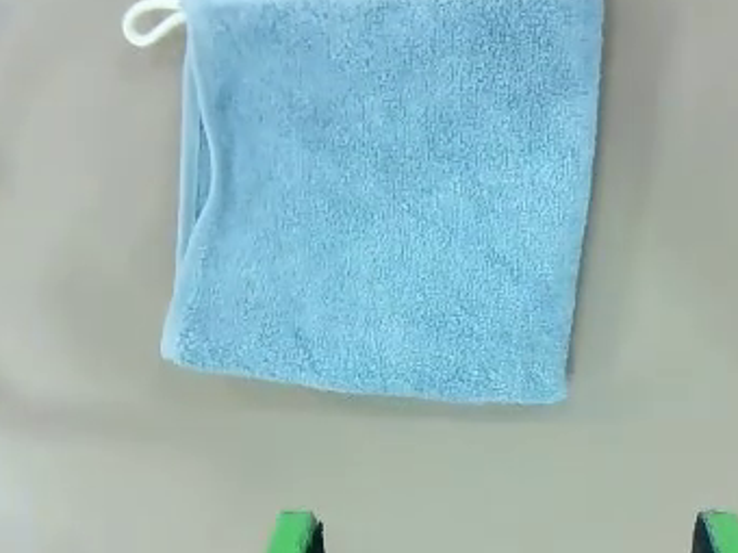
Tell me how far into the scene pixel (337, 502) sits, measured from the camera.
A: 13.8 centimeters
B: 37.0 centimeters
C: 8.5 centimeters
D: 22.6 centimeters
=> B
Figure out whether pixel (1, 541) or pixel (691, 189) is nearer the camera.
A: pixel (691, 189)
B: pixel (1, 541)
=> A
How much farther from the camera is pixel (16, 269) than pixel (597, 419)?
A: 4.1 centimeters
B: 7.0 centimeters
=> B
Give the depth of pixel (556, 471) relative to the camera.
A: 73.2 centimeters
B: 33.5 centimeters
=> B
